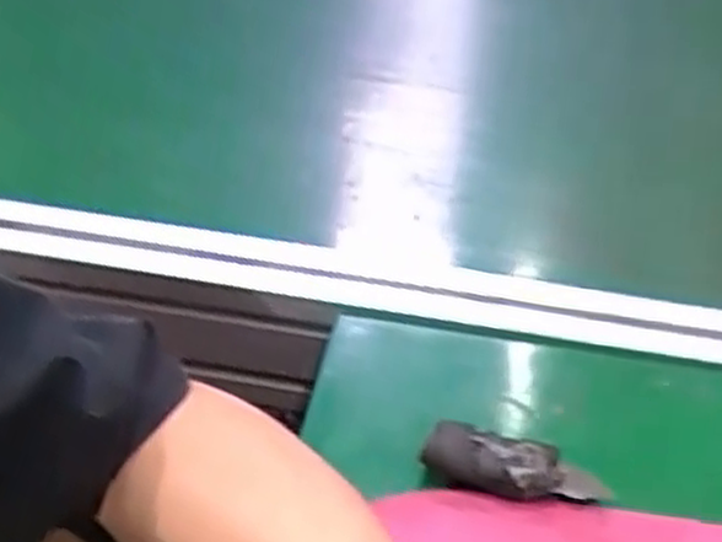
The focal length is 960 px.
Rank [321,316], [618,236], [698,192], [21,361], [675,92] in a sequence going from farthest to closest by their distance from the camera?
[618,236] → [698,192] → [675,92] → [321,316] → [21,361]

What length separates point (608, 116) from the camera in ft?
4.106

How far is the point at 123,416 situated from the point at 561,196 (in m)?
1.214

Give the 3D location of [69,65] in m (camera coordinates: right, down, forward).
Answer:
(-0.399, -0.279, 1.330)

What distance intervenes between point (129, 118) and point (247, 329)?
88.4 cm

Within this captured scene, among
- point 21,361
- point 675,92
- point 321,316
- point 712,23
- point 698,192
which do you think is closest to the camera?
point 21,361

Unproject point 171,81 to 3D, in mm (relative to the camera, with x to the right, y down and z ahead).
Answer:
(-239, -237, 1226)

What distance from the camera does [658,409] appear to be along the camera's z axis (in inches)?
16.26

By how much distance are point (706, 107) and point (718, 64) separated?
0.086 metres

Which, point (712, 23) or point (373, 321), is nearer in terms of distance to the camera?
point (373, 321)

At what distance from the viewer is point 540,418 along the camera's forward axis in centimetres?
41.2

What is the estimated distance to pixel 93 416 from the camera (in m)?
0.317

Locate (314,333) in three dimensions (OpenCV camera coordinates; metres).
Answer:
(-0.023, 0.031, 0.477)

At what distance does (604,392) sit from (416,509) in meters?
0.112

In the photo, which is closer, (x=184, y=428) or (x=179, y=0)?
(x=184, y=428)

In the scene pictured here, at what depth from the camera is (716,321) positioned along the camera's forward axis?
47.6 cm

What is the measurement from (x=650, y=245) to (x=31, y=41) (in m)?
0.958

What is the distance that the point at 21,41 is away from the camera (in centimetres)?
136.4

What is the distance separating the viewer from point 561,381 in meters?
0.431

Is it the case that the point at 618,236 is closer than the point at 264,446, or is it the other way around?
the point at 264,446

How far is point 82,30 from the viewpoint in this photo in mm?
1303

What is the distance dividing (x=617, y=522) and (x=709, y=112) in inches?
33.92

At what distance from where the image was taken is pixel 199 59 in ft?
3.810
